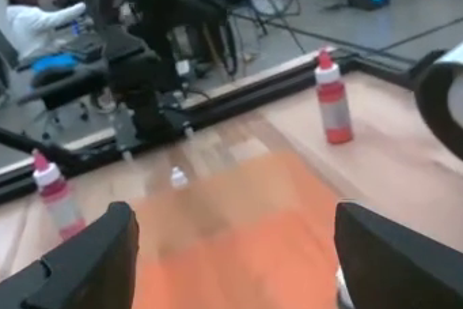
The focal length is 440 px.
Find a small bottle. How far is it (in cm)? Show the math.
Pixel: (327, 78)
Edges: (323, 49), (340, 141)
Size in the image = sqrt((340 - 323)**2 + (141 - 49)**2) = 94 px
Actual size ~ 11.4 cm
Distance from the camera = focal length * actual size / size in the image = 440 * 11.4 / 94 = 53.4 cm
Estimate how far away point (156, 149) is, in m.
0.71
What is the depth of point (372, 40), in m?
3.38
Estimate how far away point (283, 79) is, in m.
0.78
